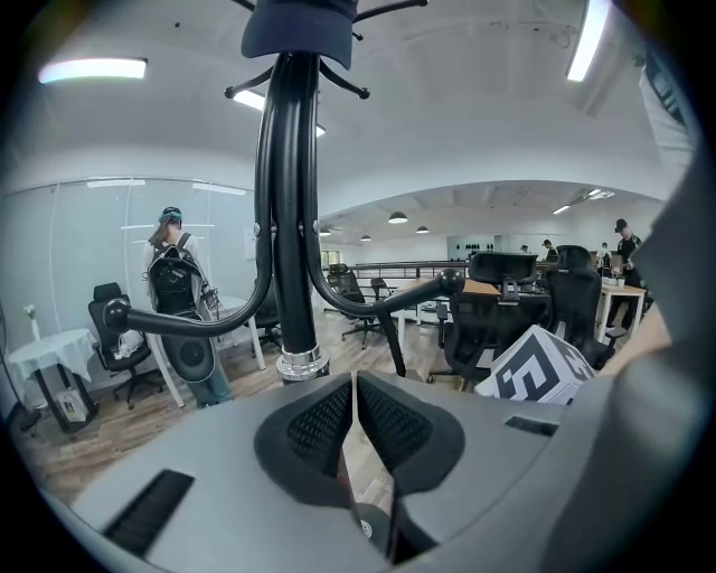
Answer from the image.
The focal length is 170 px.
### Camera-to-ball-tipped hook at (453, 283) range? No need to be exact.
0.1 metres

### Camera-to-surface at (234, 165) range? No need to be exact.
2.0 metres

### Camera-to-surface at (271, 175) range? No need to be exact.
0.1 metres

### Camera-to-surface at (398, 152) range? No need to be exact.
2.3 metres

